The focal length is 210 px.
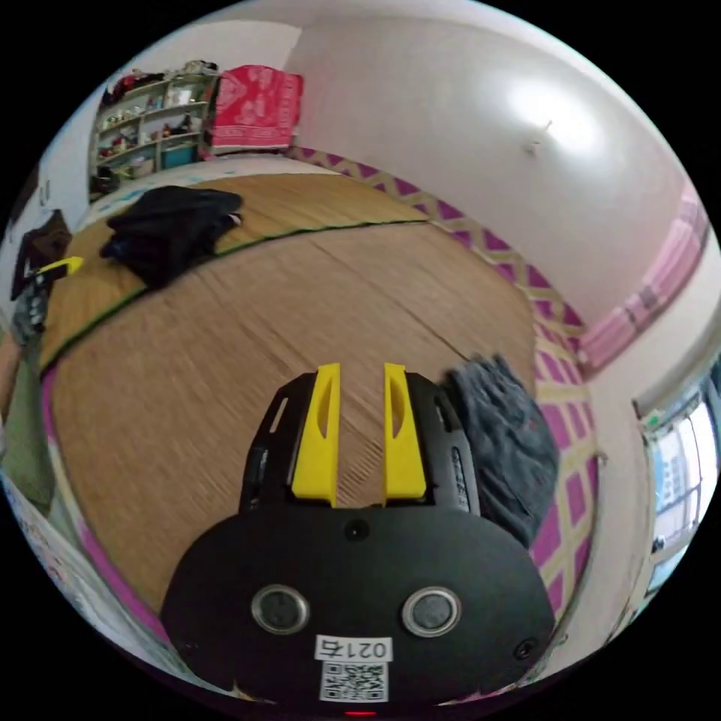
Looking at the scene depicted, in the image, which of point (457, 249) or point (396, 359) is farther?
point (457, 249)

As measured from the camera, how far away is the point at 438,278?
0.790 meters

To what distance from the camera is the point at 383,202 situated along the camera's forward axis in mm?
1213

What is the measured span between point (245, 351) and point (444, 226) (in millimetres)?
1724

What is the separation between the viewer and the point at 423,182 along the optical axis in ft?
4.189

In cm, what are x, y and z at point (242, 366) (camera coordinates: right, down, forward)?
(-21.1, 0.2, 33.7)

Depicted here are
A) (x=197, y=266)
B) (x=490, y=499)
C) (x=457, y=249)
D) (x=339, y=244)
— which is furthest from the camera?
(x=457, y=249)

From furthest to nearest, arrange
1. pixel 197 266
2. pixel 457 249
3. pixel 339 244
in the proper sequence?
pixel 457 249 → pixel 339 244 → pixel 197 266

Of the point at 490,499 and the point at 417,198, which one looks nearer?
the point at 490,499

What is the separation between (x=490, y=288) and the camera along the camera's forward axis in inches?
38.90

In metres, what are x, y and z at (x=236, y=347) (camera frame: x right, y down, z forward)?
(-0.234, -0.033, 0.352)

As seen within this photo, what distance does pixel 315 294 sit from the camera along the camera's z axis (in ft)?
1.618

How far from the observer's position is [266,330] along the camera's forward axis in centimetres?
39.2

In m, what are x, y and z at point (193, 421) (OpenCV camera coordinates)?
(-0.259, 0.085, 0.257)

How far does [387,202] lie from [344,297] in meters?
1.251

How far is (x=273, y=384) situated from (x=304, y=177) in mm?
1586

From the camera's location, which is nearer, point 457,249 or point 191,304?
point 191,304

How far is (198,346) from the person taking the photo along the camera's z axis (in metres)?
0.323

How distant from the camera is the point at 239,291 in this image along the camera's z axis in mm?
422

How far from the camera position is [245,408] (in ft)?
0.992

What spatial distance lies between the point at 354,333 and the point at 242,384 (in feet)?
0.823

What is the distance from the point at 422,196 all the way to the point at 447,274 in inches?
42.53

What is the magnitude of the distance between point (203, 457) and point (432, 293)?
0.757m
